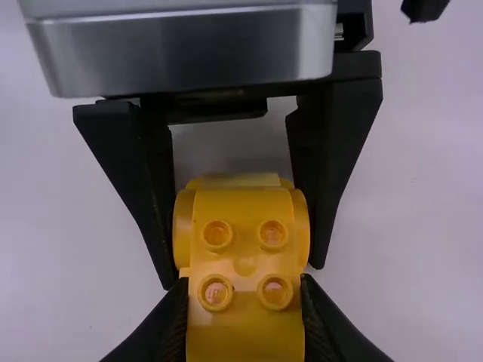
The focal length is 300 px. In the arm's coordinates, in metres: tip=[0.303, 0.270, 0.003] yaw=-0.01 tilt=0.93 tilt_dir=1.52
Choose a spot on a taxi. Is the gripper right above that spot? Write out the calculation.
Taxi: pixel (244, 260)
Spot straight below the gripper: (244, 292)
Offset right in the image: about 0.000 m
Offset up in the image: about 0.007 m
Image right, in the arm's axes = (cos(yaw), sin(yaw)) = (cos(-0.01), sin(-0.01)) = (1.000, -0.010)
Image up, in the arm's axes = (-sin(yaw), cos(yaw)) = (0.010, 1.000)
Move = offset right * image right + offset up * image up = 0.000 * (1.000, -0.010) + 0.007 * (0.010, 1.000) = (0.000, 0.007) m
New position = tip + move = (0.303, 0.270) + (0.000, 0.007) = (0.303, 0.277) m
Distance to move = sqrt(0.000^2 + 0.007^2) = 0.007 m
Lined up (within 0.02 m)? 0.007 < 0.02, so yes
